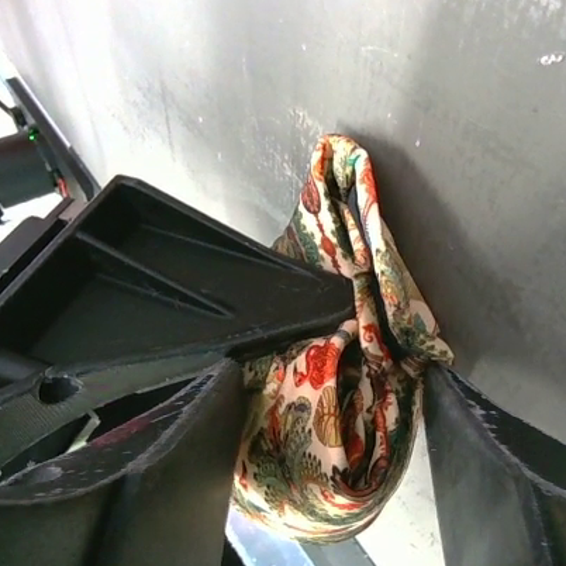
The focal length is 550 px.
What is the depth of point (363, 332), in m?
0.143
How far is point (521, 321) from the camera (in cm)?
12.5
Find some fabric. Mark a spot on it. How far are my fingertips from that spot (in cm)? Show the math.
Where the fingertips would meet: at (332, 372), depth ≈ 14.9 cm
Fabric: at (335, 409), depth ≈ 13.2 cm
Ahead = object depth − fingertip depth = 13.2 − 14.9 = -1.7 cm
Right of the fingertips ≈ 0.1 cm
Down from the fingertips ≈ 0.7 cm
Straight-line distance = √(ahead² + right² + down²) = √((-1.7)² + 0.1² + 0.7²) = 1.8 cm
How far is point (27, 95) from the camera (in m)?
0.530
